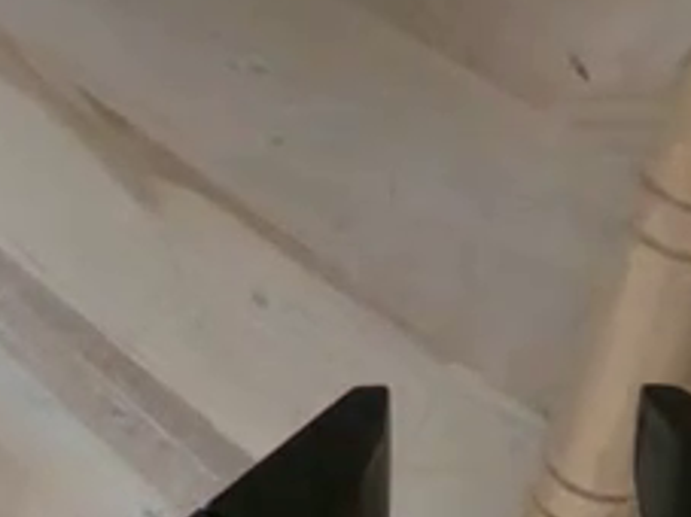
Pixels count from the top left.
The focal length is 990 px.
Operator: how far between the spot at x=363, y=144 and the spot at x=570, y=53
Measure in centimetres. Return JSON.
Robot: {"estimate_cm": 4.3}
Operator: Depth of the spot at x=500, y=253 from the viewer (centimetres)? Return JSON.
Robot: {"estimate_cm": 17.0}
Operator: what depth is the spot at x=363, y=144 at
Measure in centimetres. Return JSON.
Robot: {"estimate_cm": 18.1}
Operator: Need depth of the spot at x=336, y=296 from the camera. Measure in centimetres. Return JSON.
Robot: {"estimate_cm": 19.0}
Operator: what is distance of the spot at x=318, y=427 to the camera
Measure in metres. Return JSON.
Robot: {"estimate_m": 0.093}
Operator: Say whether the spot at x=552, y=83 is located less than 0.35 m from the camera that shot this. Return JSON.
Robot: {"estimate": true}
